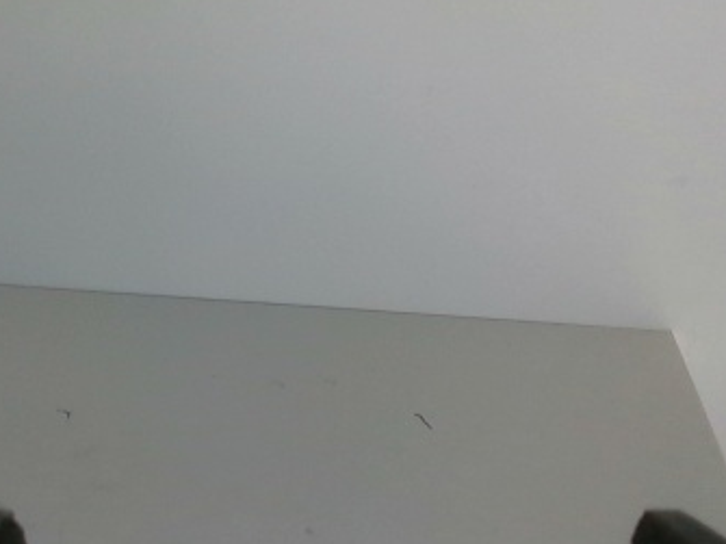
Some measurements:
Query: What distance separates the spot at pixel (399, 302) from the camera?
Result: Close to 69.1 cm.
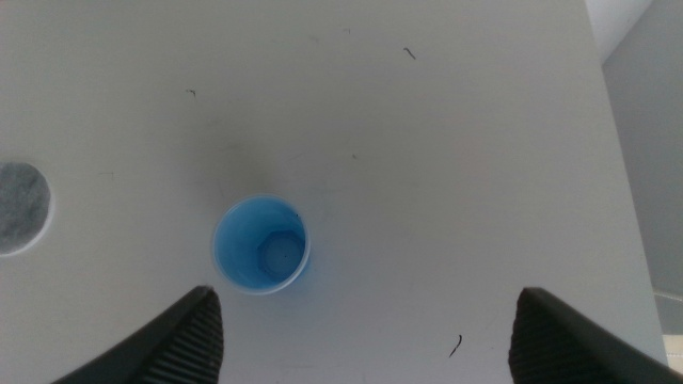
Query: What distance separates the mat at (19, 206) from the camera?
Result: Close to 43.5 cm.
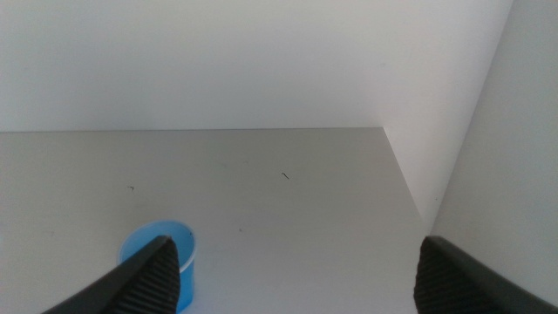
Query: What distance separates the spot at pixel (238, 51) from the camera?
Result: Close to 58.2 cm.
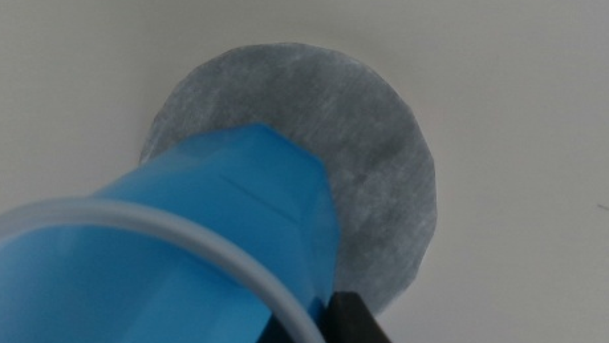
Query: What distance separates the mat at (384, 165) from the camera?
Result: Close to 16.2 cm.
